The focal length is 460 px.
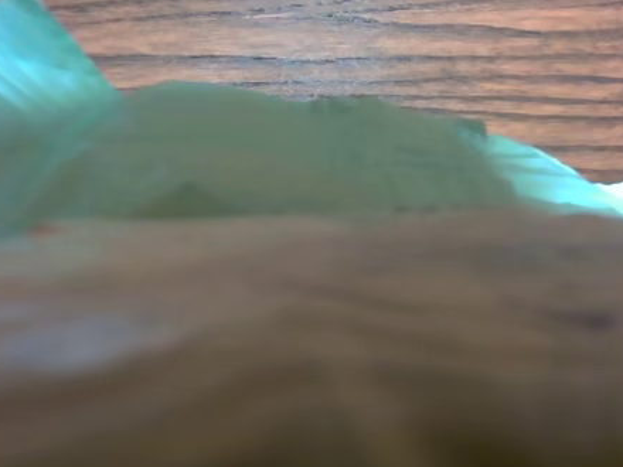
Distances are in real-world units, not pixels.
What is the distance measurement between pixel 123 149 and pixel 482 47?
11.0 cm

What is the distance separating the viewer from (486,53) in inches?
5.59

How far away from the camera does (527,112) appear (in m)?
0.15

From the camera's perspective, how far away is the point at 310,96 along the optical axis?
0.14 m

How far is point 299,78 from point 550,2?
0.08 meters

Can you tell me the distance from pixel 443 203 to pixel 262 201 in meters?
0.04

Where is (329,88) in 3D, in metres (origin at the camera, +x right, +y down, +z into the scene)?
(0.006, -0.044, 0.141)

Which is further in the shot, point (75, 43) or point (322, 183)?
point (75, 43)

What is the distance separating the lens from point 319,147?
0.334ft

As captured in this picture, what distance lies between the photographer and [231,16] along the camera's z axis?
136mm

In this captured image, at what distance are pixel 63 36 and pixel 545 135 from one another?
15.1cm

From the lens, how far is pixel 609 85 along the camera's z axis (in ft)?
0.48

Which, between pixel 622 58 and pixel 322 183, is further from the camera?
pixel 622 58

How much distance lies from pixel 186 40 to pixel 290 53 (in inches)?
1.22

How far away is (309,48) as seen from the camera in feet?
0.46

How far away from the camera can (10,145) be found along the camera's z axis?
13.4 cm

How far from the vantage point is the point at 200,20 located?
0.446 feet

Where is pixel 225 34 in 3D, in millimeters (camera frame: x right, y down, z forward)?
(-25, -59, 137)

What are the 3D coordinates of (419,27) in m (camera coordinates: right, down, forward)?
(0.033, -0.063, 0.140)

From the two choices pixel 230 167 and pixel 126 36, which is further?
pixel 126 36
